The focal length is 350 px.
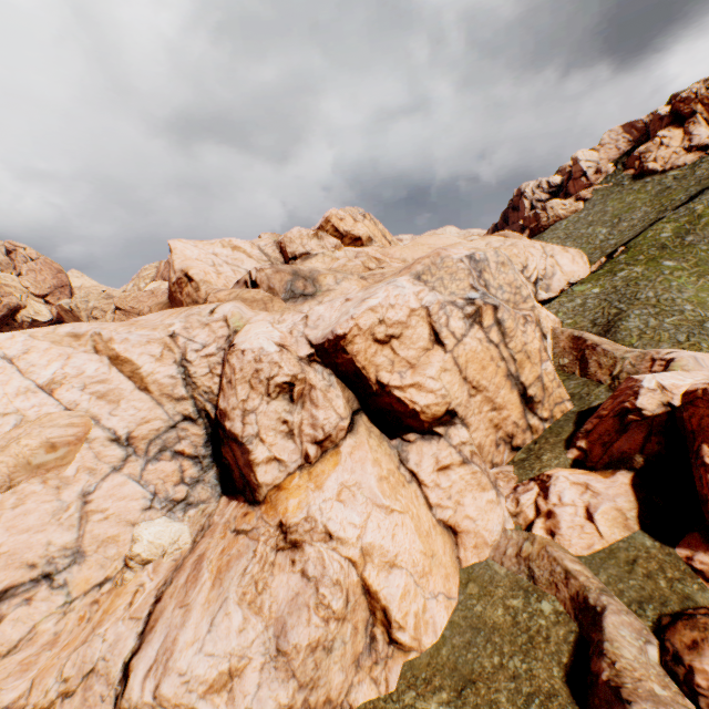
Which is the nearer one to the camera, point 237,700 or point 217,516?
point 237,700

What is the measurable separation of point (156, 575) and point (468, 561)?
17.8 metres

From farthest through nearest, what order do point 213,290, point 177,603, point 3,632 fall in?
point 213,290, point 3,632, point 177,603

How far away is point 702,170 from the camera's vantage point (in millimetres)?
59969

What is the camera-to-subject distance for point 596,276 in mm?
42531

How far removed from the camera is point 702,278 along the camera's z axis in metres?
34.3

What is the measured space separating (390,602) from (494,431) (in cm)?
1320

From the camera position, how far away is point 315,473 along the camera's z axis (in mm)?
20844

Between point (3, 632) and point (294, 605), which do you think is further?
point (3, 632)

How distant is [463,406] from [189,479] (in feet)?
64.7

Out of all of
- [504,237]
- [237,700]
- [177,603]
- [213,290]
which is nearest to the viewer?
[237,700]

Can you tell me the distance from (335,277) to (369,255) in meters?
8.63

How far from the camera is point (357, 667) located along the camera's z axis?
15430 millimetres

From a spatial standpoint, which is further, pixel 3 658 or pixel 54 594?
pixel 54 594

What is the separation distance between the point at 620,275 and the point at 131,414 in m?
49.6

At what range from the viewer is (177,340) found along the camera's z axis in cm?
2661

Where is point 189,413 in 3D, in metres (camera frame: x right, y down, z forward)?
(-12.01, 4.33, 25.88)

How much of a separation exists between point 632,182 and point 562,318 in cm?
5377

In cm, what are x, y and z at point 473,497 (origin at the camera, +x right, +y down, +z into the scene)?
(699, 842, 2081)

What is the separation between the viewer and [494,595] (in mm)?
17234

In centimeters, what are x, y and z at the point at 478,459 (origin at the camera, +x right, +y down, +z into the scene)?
(757, 641, 2172)

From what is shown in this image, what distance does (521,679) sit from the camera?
1370 cm

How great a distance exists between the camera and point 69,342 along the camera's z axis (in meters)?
25.4
